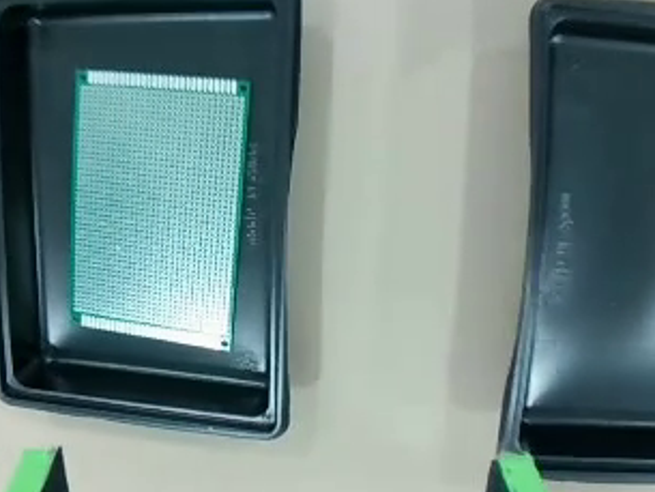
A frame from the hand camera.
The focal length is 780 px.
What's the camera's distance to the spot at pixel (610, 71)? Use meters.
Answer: 0.298
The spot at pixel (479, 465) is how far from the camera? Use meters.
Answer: 0.342
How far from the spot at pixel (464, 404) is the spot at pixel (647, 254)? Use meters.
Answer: 0.104
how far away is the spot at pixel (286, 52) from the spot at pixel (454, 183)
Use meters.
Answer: 0.089
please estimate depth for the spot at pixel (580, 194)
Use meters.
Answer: 0.310
